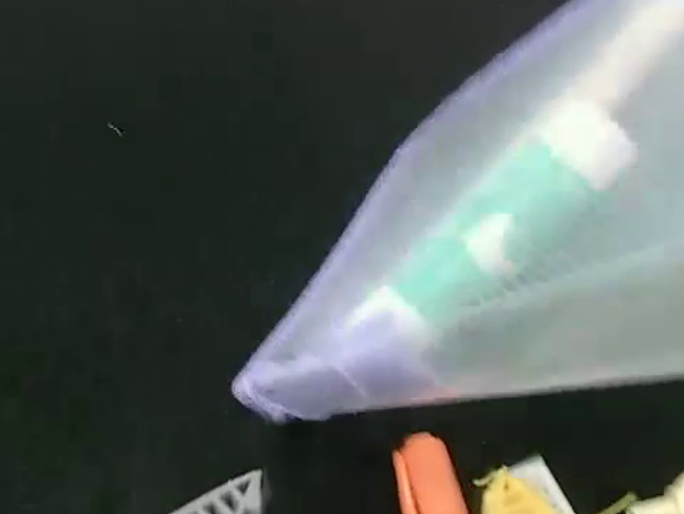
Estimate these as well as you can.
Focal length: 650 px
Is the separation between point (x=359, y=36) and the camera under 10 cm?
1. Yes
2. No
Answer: 2
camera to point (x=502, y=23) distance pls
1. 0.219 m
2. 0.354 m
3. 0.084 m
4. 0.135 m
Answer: 1
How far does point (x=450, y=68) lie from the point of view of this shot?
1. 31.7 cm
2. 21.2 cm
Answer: 2
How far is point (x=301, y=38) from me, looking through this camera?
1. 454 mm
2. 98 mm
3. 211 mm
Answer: 3
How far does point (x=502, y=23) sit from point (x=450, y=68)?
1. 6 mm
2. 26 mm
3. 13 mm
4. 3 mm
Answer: 2
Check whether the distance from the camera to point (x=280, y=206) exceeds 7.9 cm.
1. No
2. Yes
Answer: 2
